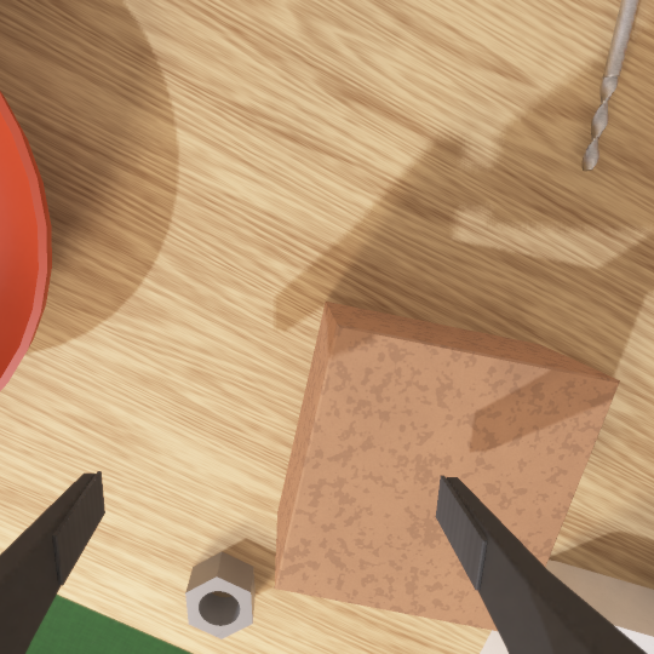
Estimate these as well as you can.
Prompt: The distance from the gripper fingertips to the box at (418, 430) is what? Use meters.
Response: 0.057

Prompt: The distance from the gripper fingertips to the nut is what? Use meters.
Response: 0.131

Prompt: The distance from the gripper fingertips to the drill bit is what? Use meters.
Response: 0.201

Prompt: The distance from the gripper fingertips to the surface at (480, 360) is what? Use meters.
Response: 0.083

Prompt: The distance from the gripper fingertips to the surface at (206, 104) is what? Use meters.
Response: 0.152

